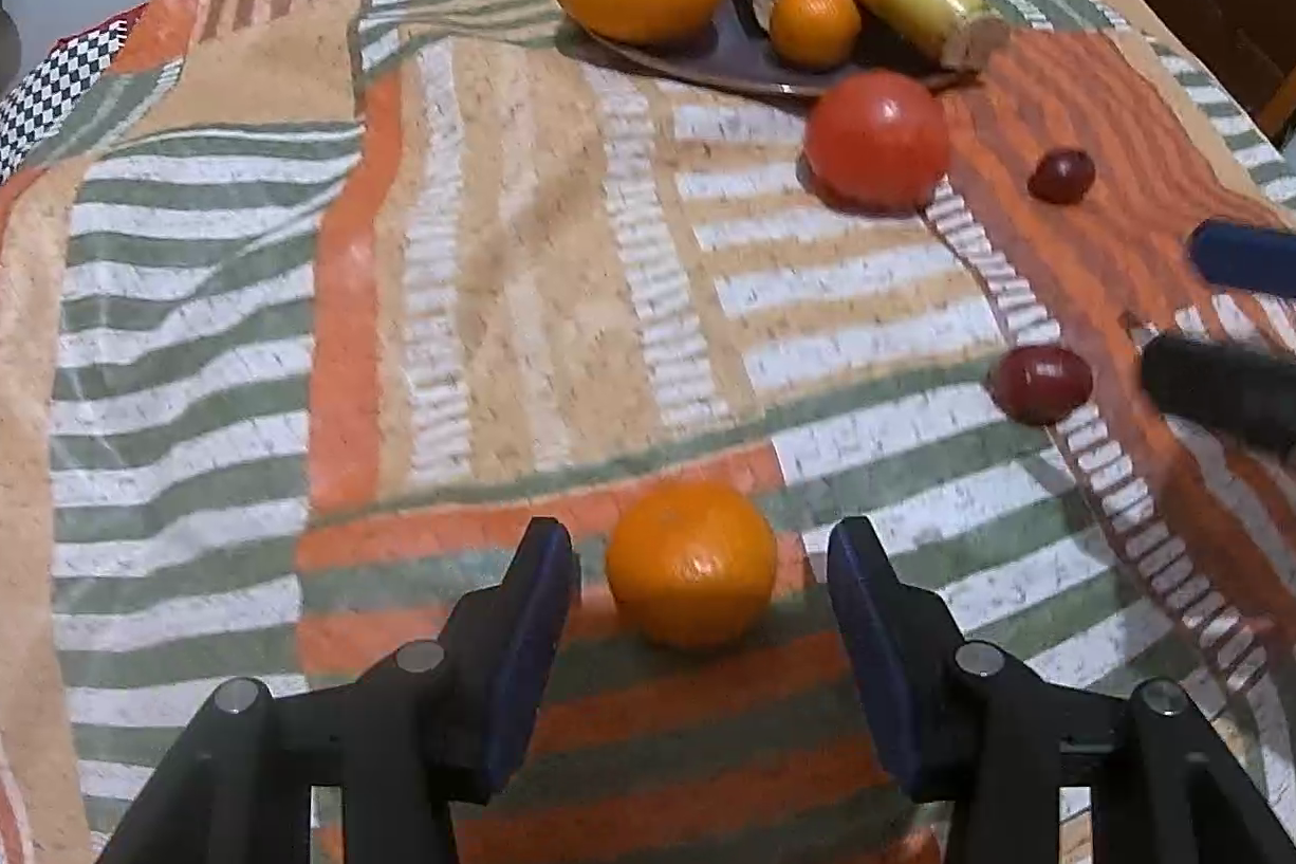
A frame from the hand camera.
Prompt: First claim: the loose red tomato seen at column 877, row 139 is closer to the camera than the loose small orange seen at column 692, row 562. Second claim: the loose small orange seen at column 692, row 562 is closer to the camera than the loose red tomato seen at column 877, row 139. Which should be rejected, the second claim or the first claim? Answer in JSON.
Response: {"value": "the first claim"}

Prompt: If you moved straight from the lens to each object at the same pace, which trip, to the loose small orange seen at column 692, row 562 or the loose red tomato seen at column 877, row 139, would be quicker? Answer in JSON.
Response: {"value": "the loose small orange"}

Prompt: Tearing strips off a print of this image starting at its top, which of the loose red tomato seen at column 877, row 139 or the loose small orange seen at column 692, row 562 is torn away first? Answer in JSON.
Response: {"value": "the loose red tomato"}

